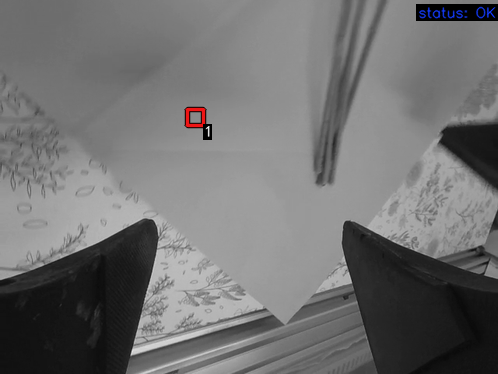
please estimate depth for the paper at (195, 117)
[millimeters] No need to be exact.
210
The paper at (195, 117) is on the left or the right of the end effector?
left
